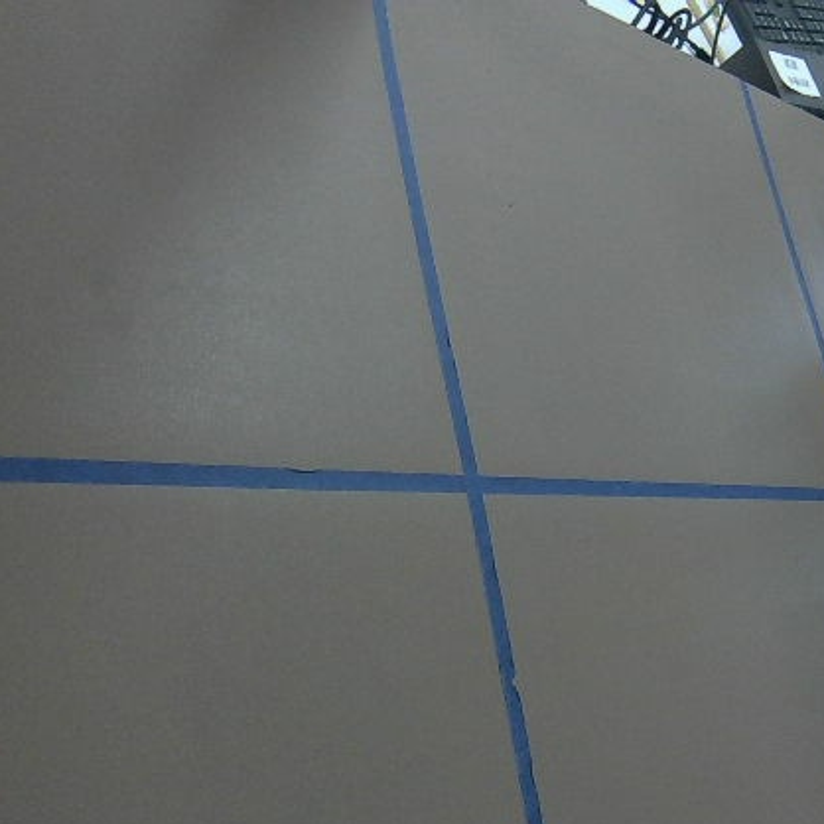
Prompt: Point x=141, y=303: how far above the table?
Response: 0 centimetres

